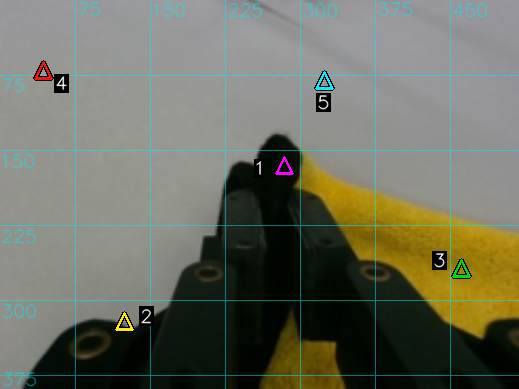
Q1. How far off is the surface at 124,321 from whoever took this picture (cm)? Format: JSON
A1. {"value_cm": 13}

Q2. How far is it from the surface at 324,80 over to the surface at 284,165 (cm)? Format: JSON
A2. {"value_cm": 10}

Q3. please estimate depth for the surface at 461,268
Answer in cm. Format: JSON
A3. {"value_cm": 13}

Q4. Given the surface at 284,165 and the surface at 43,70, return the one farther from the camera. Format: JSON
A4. {"value": "surface at 43,70"}

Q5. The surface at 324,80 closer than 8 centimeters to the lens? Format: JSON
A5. {"value": false}

